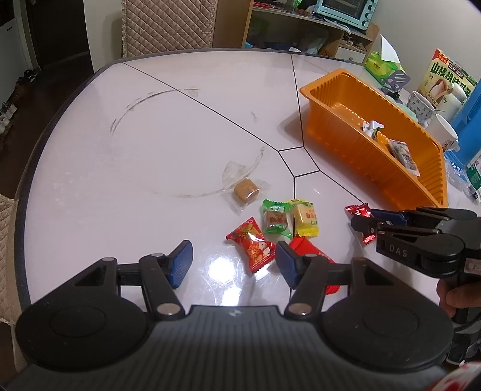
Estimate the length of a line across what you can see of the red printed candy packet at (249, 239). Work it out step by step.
True size: about 4.4 cm
Edge pixels: (239, 226), (267, 263)
Apparent size = sqrt((267 - 239)^2 + (263 - 226)^2) = 46 px
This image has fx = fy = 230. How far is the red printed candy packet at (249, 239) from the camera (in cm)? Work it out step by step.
Depth = focal length * true size / apparent size = 230 * 4.4 / 46 = 22.0 cm
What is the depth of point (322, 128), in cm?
30.1
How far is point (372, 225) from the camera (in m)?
0.207
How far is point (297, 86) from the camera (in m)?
0.417
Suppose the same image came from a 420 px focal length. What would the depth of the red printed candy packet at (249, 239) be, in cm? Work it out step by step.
Depth = focal length * true size / apparent size = 420 * 4.4 / 46 = 40.2 cm
